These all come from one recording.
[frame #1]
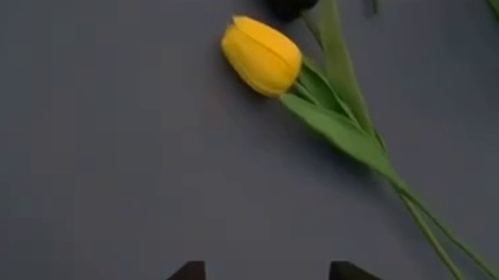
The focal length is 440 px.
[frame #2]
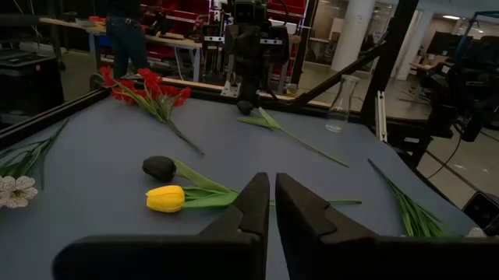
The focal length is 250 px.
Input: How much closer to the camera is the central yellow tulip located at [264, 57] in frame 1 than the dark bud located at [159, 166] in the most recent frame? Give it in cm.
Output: 12.4 centimetres
